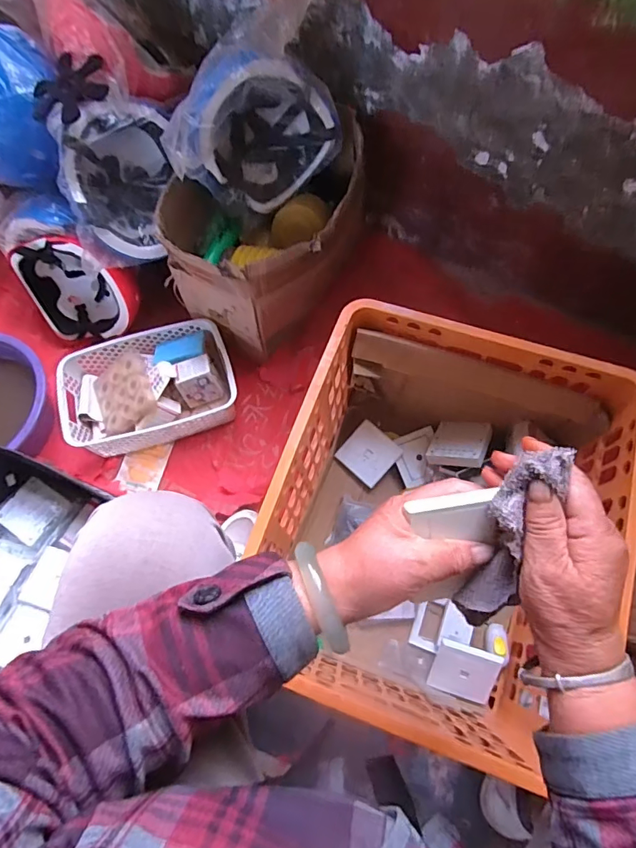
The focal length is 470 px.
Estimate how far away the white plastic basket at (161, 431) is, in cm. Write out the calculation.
Edge pixels: (58, 412), (232, 366)
True size ≈ 33.0 cm
Size in pixels = √((232 - 58)² + (412 - 366)²) = 180 px
Distance = focal length × true size / size in pixels = 470 × 33.0 / 180 = 86.2 cm
